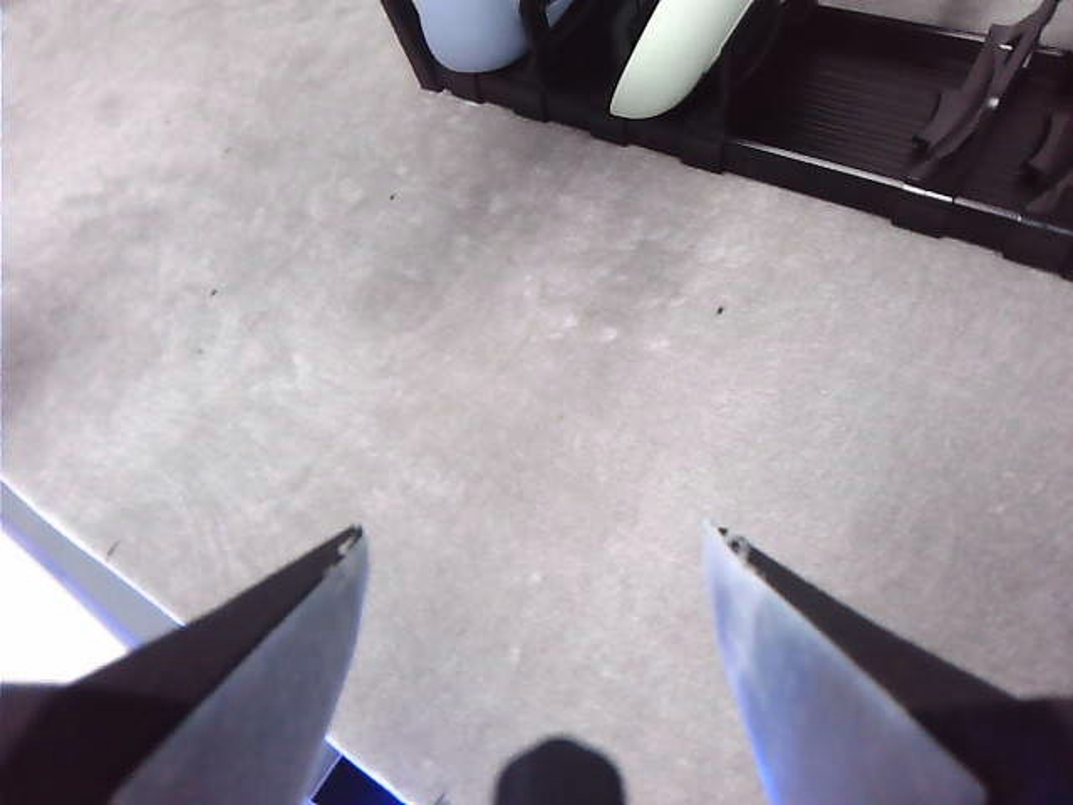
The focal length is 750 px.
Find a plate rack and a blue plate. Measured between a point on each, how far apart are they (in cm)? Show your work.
Plate rack: at (872, 126), depth ≈ 39.1 cm
Blue plate: at (471, 31), depth ≈ 39.6 cm
Offset in the image plane ≈ 21.3 cm
Depth offset = 39.6 - 39.1 = 0.5 cm
Total distance = √(offset in the image plane² + depth offset²) = √(21.3² + 0.5²) = 21.3 cm
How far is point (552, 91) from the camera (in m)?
0.44
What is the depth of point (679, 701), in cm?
29.4
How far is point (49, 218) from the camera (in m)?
0.54
